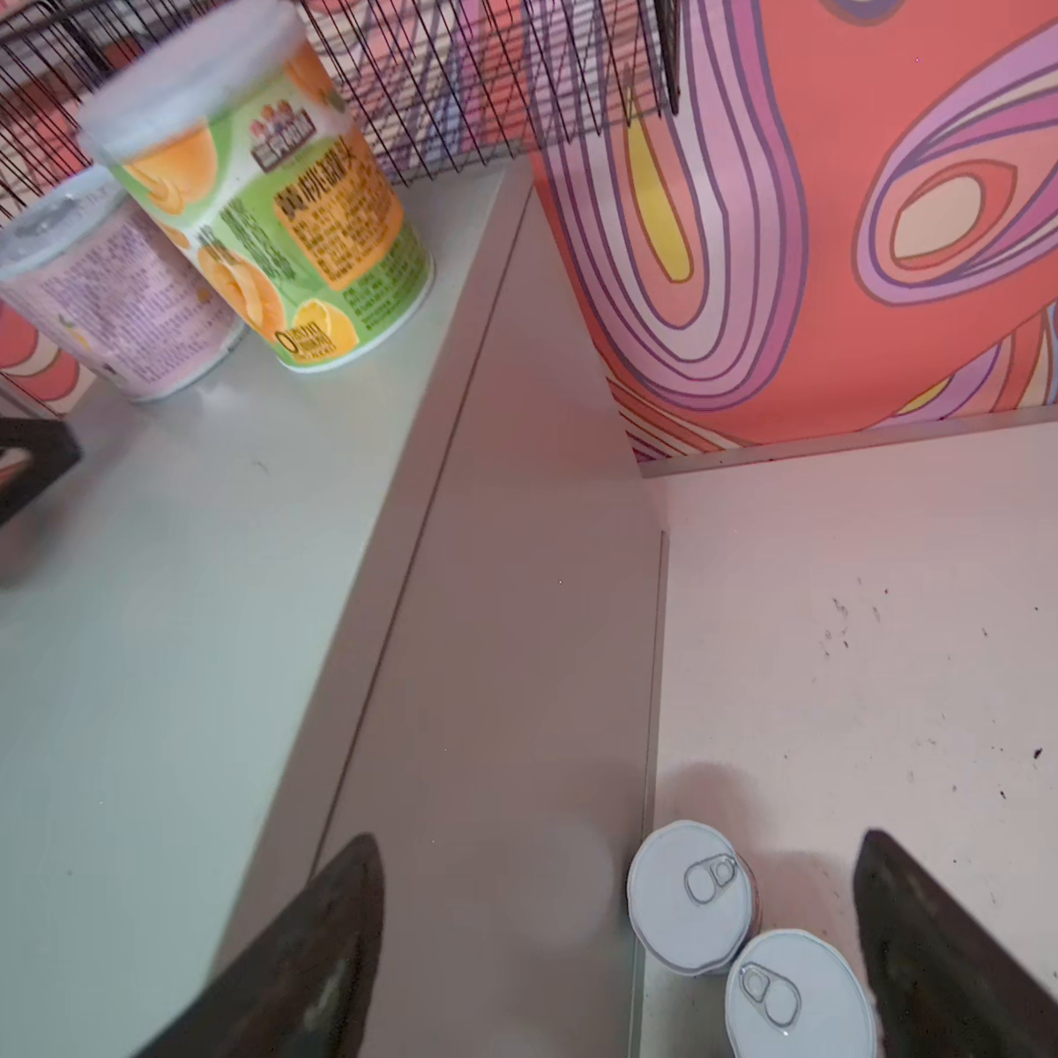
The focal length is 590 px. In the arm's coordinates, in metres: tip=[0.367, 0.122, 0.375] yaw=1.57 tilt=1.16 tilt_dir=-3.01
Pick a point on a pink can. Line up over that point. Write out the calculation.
Pink can: pixel (81, 262)
Where the gripper would land: (768, 976)
Gap right in the picture ~ -0.188 m
Gap up in the picture ~ 0.194 m
Picture right, in the arm's axes = (cos(yaw), sin(yaw)) = (cos(1.57), sin(1.57)) = (0.001, 1.000)
Picture up, in the arm's axes = (-sin(yaw), cos(yaw)) = (-1.000, 0.001)
Move = gap right * picture right + gap up * picture up = -0.188 * (0.001, 1.000) + 0.194 * (-1.000, 0.001) = (-0.194, -0.188) m
New position = tip + move = (0.367, 0.122) + (-0.194, -0.188) = (0.173, -0.066) m
Length of the move = sqrt((-0.194)**2 + (-0.188)**2) = 0.270 m
Lined up before moving (within 0.02 m)? 0.270 >= 0.02, so no
